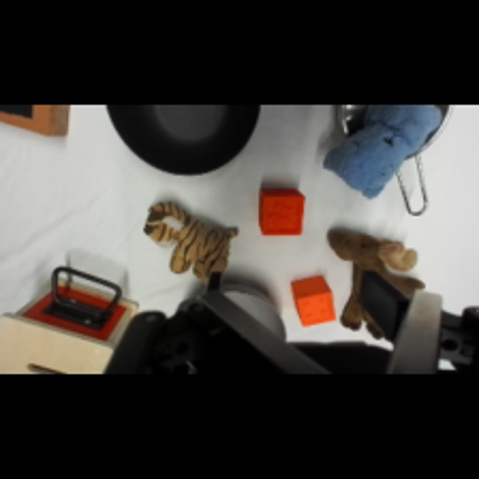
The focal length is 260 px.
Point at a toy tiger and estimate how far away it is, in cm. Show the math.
Location: (193, 238)
Opposite edges: (145, 225), (228, 259)
Apparent size = √((228 − 145)² + (259 − 225)²) = 90 px
Actual size ≈ 12.8 cm
Distance from the camera = focal length × actual size / apparent size = 260 × 12.8 / 90 = 37.0 cm
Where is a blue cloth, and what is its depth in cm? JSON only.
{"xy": [381, 144], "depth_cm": 28.5}
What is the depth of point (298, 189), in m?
0.395
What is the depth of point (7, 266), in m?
0.432
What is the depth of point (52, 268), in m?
0.436
